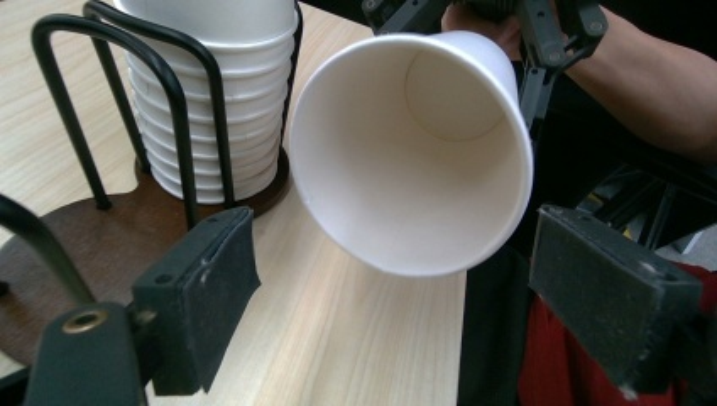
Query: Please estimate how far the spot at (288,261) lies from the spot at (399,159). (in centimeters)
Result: 11.0 centimeters
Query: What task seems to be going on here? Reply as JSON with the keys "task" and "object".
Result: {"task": "handling a single item between two grippers, perhaps passing it over or taking it from a stack", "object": "white paper cup"}
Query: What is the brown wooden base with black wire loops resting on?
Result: A light wood-grain tabletop
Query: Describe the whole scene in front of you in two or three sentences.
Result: A white paper cup is held up with its open end facing the camera, with another black gripper and a person's arm behind it. To the left, a stack of white cups stands in a holder with a brown base and black wire loops on a light wood table. Your own dark gripper jaws are open at the left and right, and some red fabric shows at the lower right.
